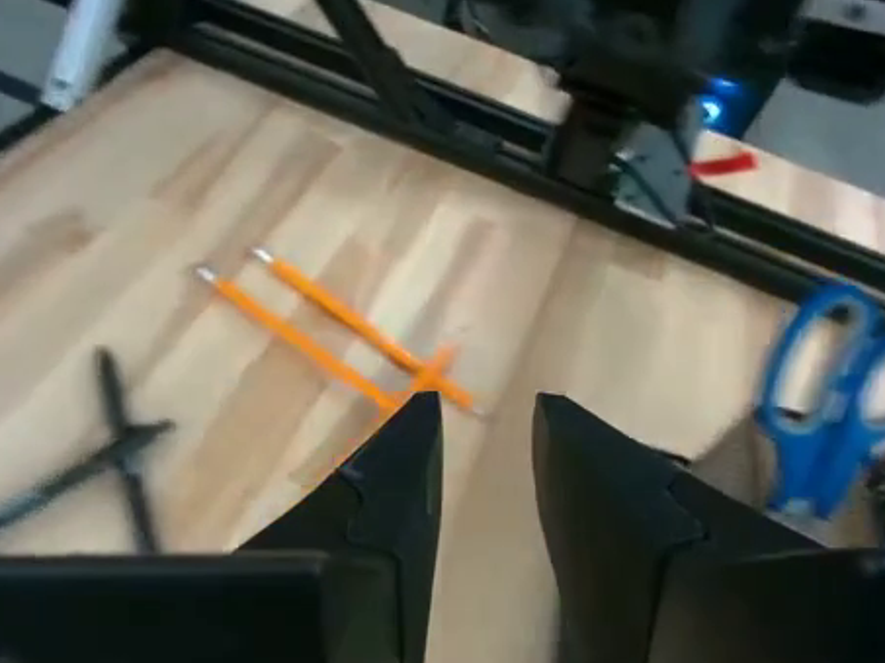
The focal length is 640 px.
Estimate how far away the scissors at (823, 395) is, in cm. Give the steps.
Real span ≈ 5.9 cm
Edges: (773, 345), (874, 446)
Apparent span = √((874 − 773)² + (446 − 345)²) = 143 px
Depth = focal length × real span / apparent span = 640 × 5.9 / 143 = 26.4 cm
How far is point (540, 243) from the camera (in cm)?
46.1
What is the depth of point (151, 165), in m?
0.441
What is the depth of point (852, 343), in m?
0.266
